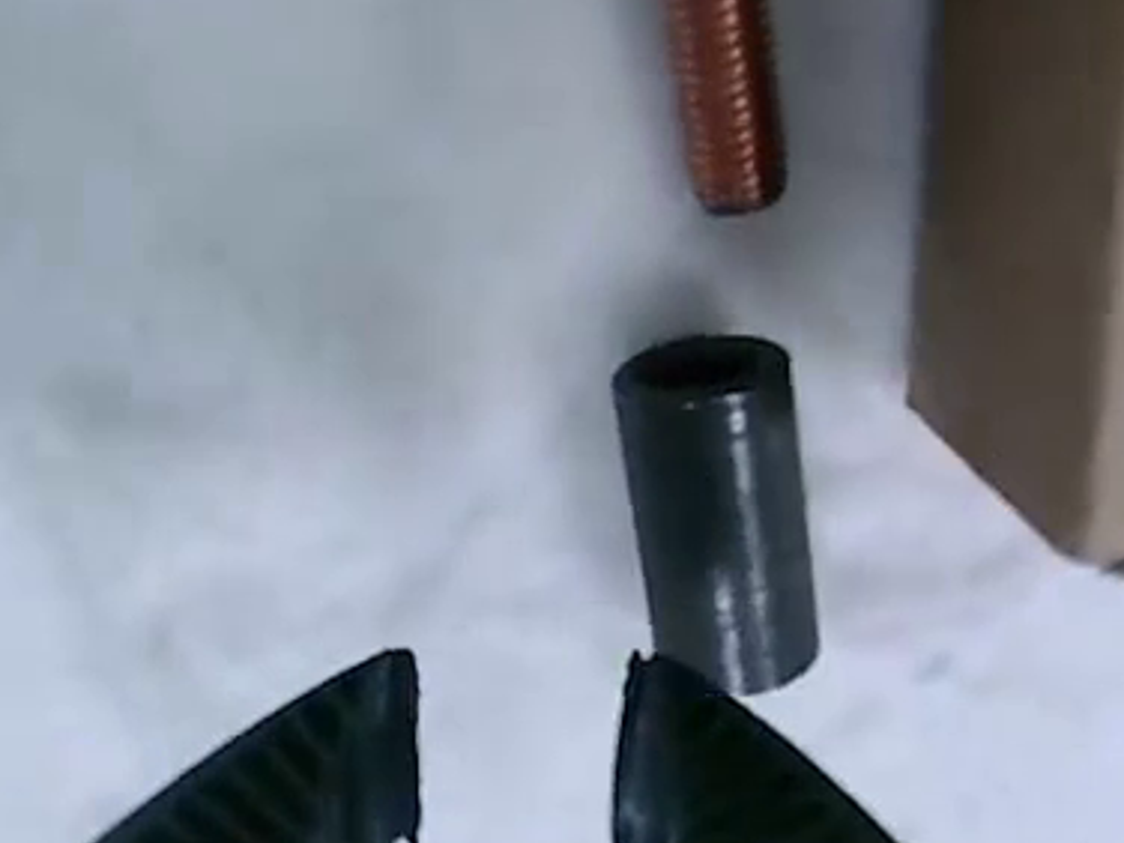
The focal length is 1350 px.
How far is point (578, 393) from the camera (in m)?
0.150
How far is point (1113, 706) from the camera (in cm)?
17.3
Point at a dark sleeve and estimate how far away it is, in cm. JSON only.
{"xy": [715, 536], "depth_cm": 14.4}
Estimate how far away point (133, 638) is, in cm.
15.6
